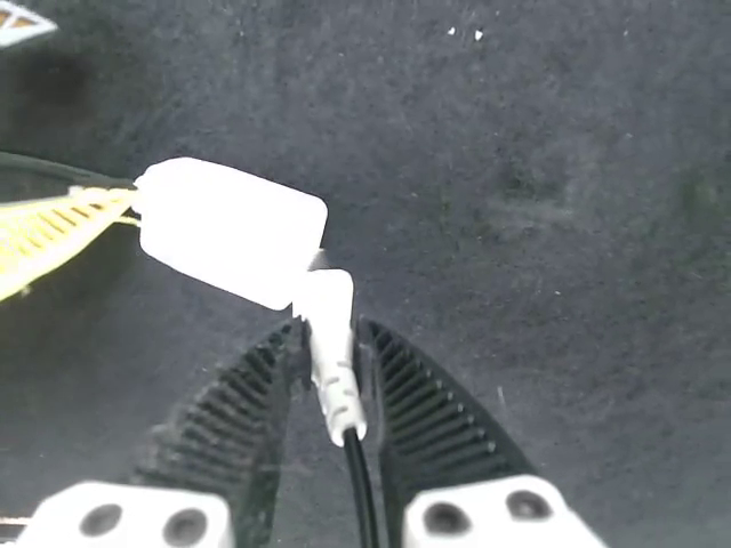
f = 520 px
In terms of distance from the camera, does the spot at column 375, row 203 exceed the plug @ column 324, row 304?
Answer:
yes
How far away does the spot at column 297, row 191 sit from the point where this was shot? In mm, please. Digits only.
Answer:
154
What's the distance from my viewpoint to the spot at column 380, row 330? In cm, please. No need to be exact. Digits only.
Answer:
13
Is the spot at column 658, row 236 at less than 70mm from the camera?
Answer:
no
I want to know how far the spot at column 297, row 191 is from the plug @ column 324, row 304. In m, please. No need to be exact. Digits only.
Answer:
0.04
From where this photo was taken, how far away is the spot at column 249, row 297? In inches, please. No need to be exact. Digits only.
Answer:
7
